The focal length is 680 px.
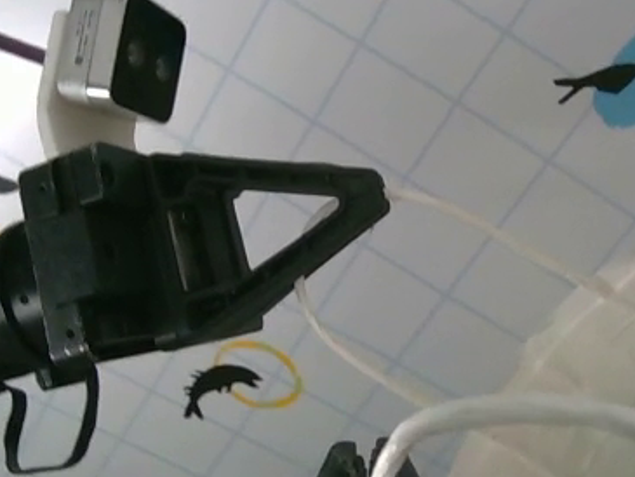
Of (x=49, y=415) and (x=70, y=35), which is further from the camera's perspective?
(x=49, y=415)

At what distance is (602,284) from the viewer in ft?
0.801

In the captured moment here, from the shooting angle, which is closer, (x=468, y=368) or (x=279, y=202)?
(x=279, y=202)

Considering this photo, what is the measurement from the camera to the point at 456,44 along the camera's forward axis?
473mm

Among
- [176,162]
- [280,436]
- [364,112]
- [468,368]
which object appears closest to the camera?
[176,162]

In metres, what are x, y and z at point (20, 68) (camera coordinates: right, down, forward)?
(-0.223, -0.128, 0.520)

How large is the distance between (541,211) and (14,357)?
0.390 m

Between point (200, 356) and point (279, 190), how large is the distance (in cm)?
39.6

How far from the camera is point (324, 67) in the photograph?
1.608 ft

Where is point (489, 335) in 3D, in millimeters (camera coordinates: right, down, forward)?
(143, 80, 561)

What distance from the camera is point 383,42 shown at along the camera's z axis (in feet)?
1.570

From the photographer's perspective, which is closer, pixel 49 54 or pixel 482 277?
pixel 49 54

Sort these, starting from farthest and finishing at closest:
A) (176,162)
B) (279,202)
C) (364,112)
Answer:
(279,202) → (364,112) → (176,162)

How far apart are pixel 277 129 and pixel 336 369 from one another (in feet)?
0.707

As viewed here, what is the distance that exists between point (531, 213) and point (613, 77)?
115 millimetres

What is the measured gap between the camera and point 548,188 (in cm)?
50.7

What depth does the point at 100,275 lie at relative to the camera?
0.212 m

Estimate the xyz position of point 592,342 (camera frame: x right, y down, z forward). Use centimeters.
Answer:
(10.4, 3.9, 25.2)

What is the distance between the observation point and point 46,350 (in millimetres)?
249

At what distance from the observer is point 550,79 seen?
0.475 m

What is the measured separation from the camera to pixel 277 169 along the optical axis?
9.21 inches

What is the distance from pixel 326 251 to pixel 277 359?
1.244 ft

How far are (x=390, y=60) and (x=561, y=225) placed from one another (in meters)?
0.183
